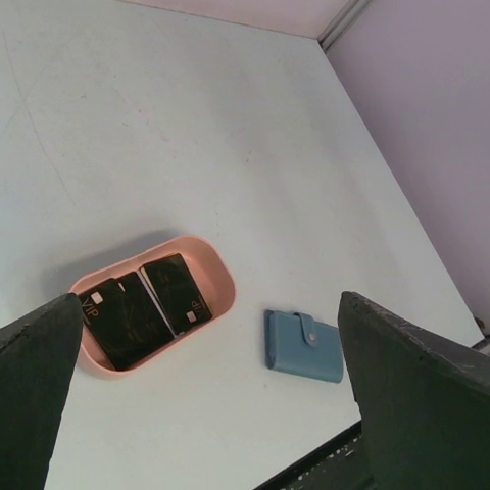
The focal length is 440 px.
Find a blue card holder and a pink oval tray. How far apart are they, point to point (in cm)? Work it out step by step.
Blue card holder: pixel (303, 346), depth ≈ 54.0 cm
Pink oval tray: pixel (219, 279), depth ≈ 51.3 cm
Offset across the image ≈ 13.4 cm
Depth offset = 54.0 - 51.3 = 2.7 cm
Straight-line distance = √(offset across the image² + depth offset²) = √(13.4² + 2.7²) = 13.7 cm
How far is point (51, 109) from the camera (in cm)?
52.5
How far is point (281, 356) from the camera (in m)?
0.52
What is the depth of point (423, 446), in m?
0.09
